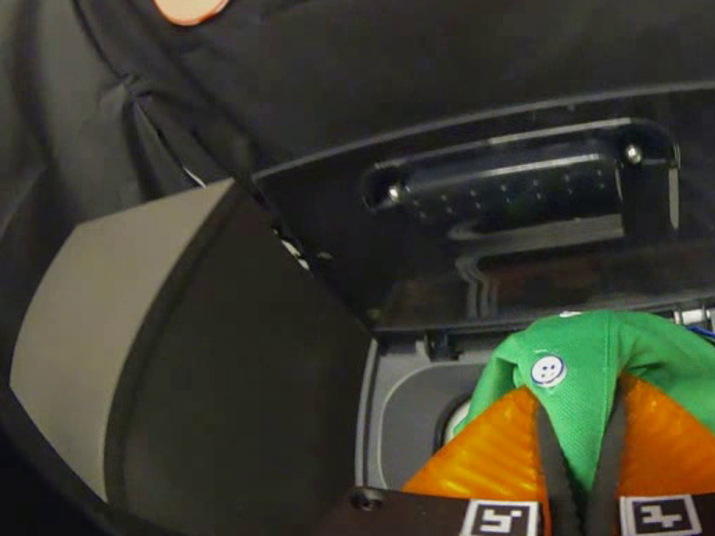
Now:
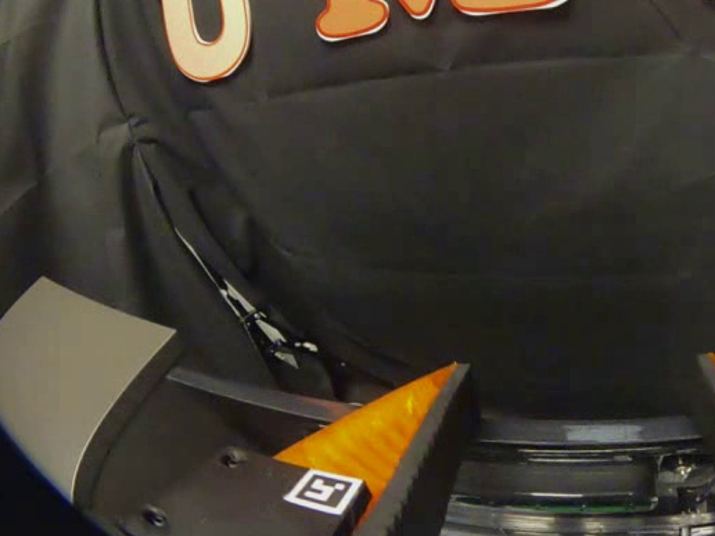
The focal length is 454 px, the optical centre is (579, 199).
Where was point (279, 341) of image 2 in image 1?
[297, 253]
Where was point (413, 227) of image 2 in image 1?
[409, 107]
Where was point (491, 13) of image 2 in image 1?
out of view
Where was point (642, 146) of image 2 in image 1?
[600, 7]
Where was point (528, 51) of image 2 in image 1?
out of view
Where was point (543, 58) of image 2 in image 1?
out of view
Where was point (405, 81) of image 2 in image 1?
out of view
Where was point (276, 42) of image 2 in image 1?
out of view
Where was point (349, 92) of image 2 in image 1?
out of view
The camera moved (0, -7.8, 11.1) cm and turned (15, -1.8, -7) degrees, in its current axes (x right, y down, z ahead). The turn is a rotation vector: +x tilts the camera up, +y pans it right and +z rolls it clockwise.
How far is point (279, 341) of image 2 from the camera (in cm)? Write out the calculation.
Same point in image 1: (297, 253)
Lens distortion: too large to triangulate
Depth ≈ 106.1 cm
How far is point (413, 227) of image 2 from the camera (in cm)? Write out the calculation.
Same point in image 1: (409, 107)
Lens distortion: too large to triangulate
Depth ≈ 76.5 cm
